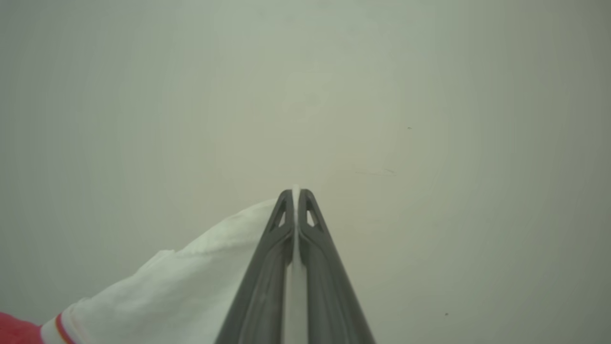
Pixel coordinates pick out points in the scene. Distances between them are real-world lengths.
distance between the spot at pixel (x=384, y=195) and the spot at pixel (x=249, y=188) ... 30 cm
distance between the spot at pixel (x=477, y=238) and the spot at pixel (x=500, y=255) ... 6 cm
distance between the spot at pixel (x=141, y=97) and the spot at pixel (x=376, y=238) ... 60 cm
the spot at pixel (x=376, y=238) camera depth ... 52 cm
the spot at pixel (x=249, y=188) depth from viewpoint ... 51 cm
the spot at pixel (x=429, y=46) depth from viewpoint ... 45 cm
